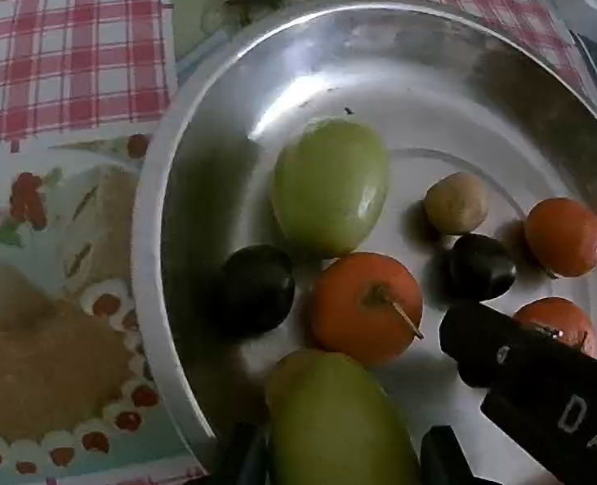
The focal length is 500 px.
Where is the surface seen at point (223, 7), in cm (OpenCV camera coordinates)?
(-3.6, -10.8, 21.1)

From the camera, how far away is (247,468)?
9.4 cm

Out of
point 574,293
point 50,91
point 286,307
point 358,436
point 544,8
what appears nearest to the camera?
point 358,436

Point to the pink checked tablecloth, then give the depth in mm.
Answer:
(19, 0), 186 mm

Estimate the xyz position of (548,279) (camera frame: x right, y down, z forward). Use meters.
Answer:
(0.114, 0.015, 0.210)

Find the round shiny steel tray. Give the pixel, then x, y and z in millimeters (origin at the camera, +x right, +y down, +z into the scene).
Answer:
(492, 55), at (89, -91, 213)

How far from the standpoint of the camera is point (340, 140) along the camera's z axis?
161mm

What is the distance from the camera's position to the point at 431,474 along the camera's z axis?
3.75 inches

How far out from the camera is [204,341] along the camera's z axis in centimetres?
14.7

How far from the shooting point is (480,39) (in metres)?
0.209

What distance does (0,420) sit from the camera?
0.441ft

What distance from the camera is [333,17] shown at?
0.184 meters

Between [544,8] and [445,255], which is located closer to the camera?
[445,255]

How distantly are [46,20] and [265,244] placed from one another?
0.466 feet

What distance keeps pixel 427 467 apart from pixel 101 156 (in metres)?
0.149

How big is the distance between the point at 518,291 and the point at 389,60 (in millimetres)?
116

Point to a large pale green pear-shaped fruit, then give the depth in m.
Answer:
[340,451], 0.096 m

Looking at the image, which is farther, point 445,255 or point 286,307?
point 445,255

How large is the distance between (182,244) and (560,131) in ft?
0.615

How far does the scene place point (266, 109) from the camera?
0.607 ft
